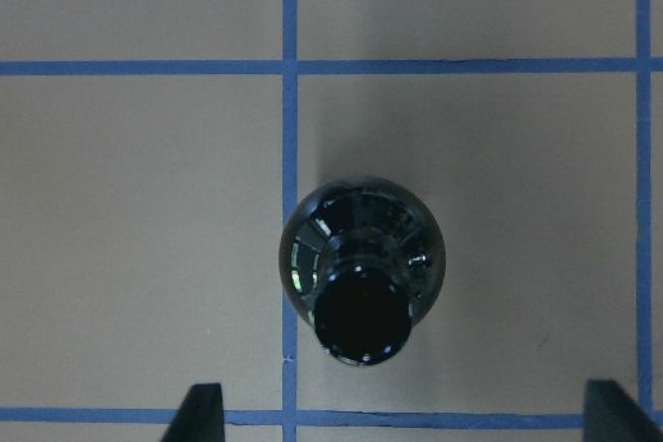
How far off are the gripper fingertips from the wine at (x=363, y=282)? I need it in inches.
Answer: Straight-line range from the fingertips to the wine at (x=363, y=282): 1.3 in.
